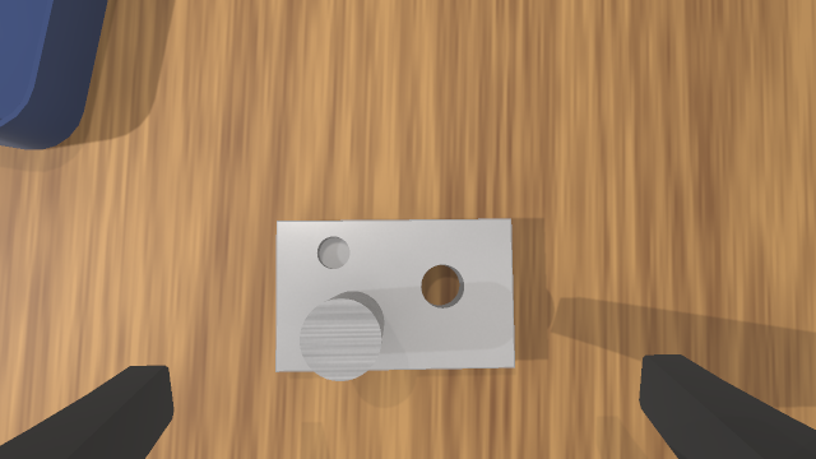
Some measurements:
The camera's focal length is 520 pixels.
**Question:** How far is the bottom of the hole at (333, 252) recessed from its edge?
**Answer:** 0.006 meters

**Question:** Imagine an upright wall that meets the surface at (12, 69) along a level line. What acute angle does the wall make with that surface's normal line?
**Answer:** 0 deg

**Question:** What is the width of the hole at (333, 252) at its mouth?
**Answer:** 0.011 meters

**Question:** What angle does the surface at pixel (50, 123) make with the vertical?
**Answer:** 0 deg

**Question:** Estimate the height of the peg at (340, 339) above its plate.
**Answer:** 0.040 meters

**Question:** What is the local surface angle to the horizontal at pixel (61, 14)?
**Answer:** 90 deg

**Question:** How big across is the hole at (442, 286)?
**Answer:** 0.015 meters

